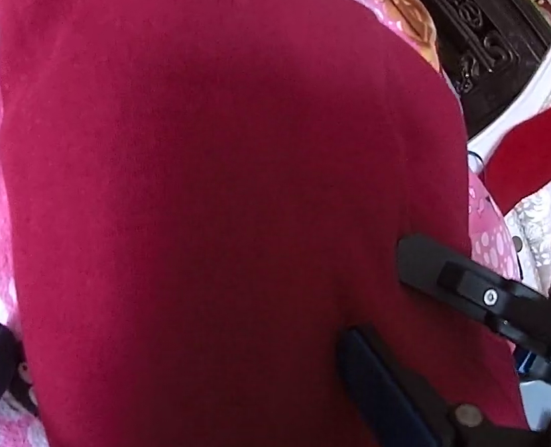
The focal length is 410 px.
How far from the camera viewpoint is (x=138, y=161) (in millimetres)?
89

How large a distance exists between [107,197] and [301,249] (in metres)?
0.053

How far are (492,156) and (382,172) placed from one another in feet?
1.814

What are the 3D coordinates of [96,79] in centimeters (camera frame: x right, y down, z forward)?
(-4.2, -3.5, 8.6)

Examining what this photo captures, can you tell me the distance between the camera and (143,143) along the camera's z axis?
8.9 cm

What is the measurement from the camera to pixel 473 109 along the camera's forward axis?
3.198 ft

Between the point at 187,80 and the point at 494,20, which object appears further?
the point at 494,20

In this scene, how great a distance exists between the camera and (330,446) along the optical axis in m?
0.108

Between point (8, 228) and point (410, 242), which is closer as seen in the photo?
point (8, 228)

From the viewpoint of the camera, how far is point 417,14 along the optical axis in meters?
0.514

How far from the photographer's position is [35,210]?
0.086m

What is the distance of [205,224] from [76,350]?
0.141ft

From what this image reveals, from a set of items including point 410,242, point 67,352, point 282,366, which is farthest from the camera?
point 410,242

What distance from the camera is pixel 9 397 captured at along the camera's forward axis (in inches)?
3.55

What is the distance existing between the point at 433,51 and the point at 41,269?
606 mm

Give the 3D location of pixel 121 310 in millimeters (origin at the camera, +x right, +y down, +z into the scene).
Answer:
(-33, 20, 84)

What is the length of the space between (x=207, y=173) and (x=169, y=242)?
0.064 feet

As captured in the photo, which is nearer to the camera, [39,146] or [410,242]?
[39,146]

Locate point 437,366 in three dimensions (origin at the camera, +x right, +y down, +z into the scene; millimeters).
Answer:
(65, 54, 142)

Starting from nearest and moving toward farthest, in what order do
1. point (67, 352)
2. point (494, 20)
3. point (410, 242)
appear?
point (67, 352) < point (410, 242) < point (494, 20)

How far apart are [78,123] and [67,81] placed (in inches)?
0.47

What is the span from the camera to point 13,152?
89 millimetres

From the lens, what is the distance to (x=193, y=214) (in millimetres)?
94
